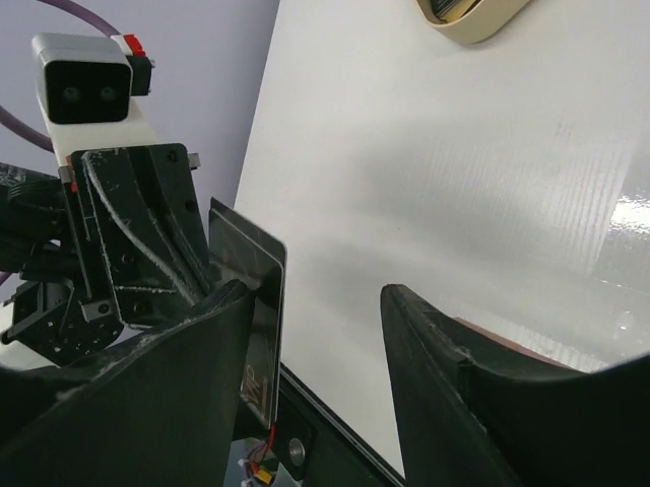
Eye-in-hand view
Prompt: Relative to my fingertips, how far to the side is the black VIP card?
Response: Left 1.1 inches.

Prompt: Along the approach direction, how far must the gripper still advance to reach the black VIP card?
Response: 0.5 inches.

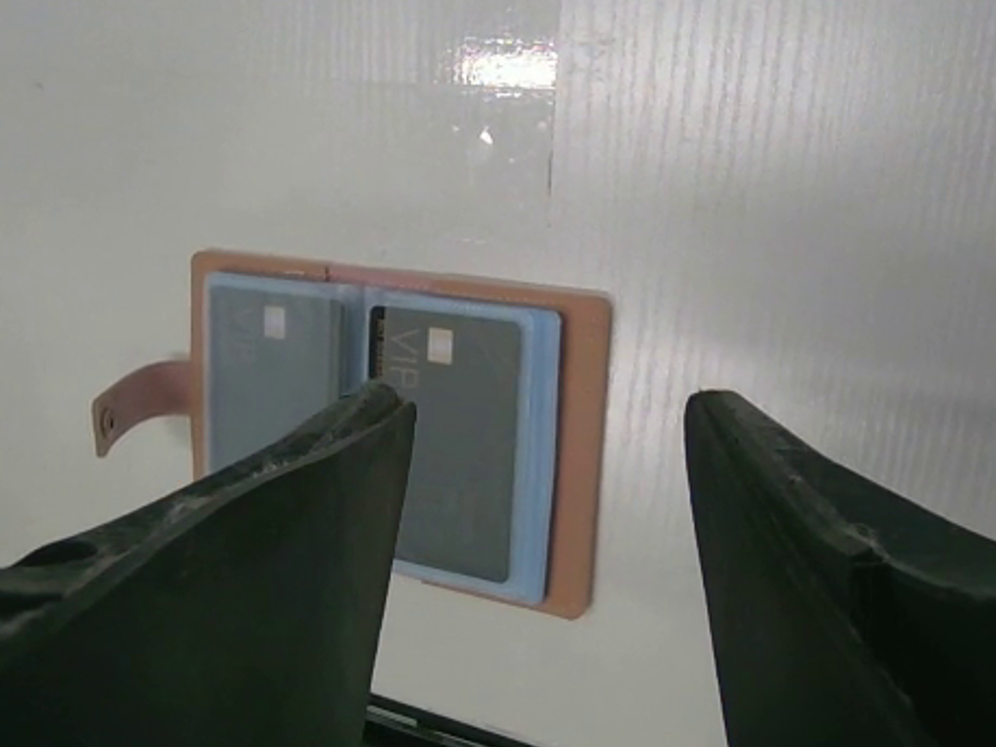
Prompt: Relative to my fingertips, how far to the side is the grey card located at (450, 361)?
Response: Left 1.3 inches.

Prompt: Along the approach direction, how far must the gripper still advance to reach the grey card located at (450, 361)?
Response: 3.1 inches.

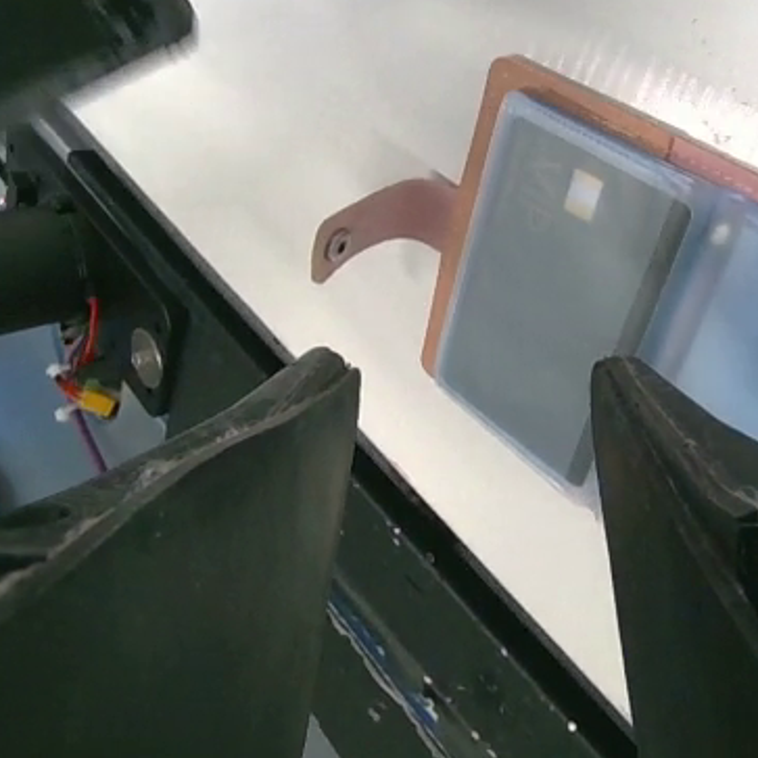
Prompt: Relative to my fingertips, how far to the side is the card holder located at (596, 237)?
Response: Right 1.2 inches.

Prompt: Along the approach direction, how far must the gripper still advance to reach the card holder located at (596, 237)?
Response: 2.1 inches.

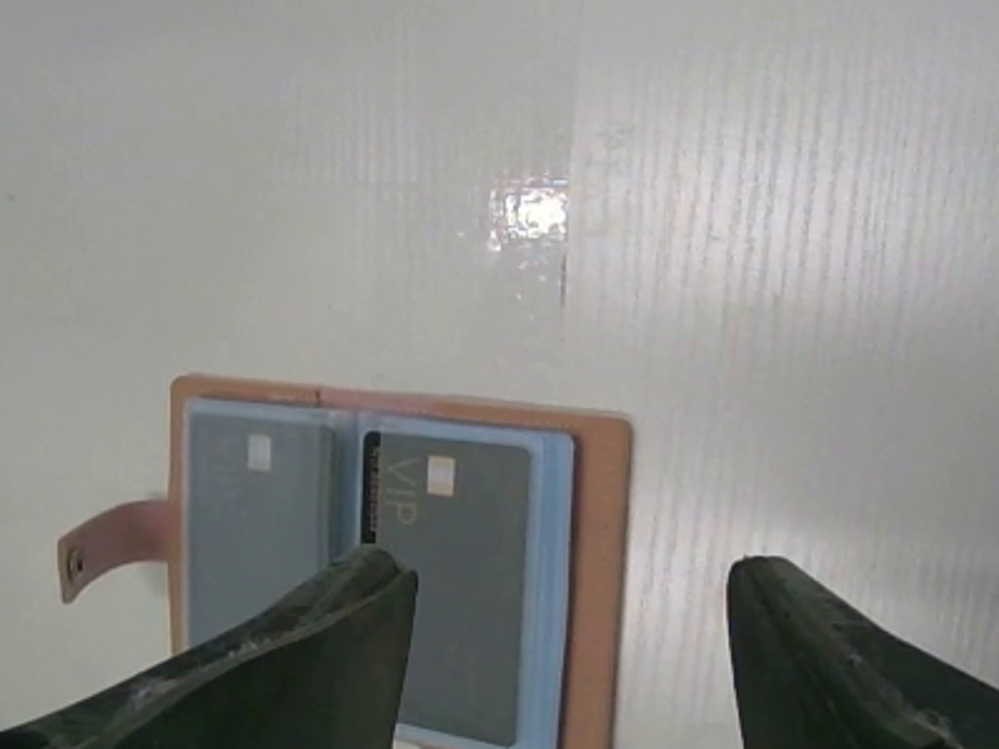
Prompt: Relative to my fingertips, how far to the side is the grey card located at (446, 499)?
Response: Left 1.4 inches.

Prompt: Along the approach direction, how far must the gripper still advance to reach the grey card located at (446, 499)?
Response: 3.5 inches.

